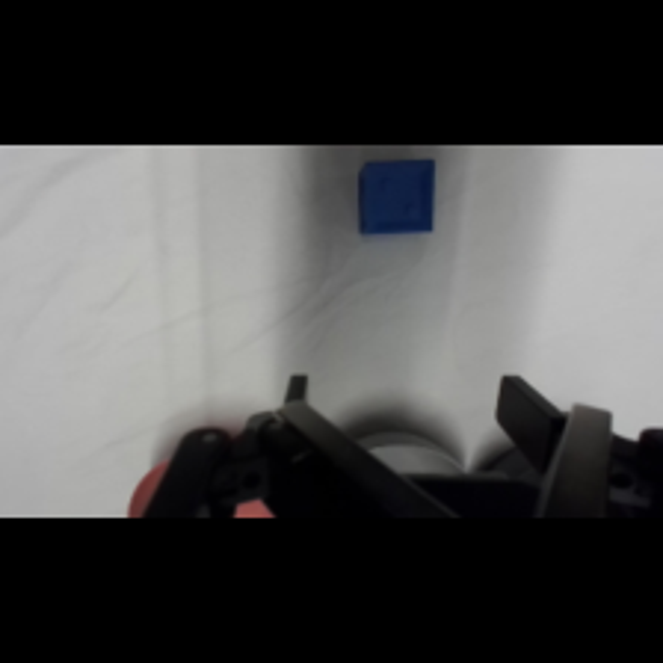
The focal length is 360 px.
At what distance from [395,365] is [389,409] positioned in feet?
0.167

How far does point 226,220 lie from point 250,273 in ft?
0.174

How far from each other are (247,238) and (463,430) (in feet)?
1.003

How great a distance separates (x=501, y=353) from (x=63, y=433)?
18.61 inches

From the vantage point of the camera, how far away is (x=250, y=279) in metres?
0.350

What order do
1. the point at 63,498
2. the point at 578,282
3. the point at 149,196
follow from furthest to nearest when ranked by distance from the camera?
the point at 63,498 → the point at 578,282 → the point at 149,196

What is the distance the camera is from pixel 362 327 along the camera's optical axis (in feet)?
1.196

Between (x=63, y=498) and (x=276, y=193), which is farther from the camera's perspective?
(x=63, y=498)

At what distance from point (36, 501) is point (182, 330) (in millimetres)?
267

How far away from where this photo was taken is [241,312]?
0.357 m

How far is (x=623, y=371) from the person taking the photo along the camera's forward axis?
1.263ft

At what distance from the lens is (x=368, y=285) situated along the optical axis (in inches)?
13.96

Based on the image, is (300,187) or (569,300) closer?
(300,187)

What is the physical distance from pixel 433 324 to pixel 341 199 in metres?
0.153

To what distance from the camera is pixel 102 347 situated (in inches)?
14.22

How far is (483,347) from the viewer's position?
37.4 centimetres

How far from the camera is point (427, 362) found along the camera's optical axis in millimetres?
376

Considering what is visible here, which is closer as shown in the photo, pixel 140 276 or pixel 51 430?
pixel 140 276

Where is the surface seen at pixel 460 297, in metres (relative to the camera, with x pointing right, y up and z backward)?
(0.128, 0.039, -0.360)

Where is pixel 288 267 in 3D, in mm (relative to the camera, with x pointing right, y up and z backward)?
(-43, 66, -348)

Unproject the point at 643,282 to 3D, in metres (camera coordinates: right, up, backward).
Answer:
(0.315, 0.054, -0.362)

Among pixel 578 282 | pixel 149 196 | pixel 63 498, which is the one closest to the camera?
pixel 149 196

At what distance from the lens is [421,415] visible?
1.281ft
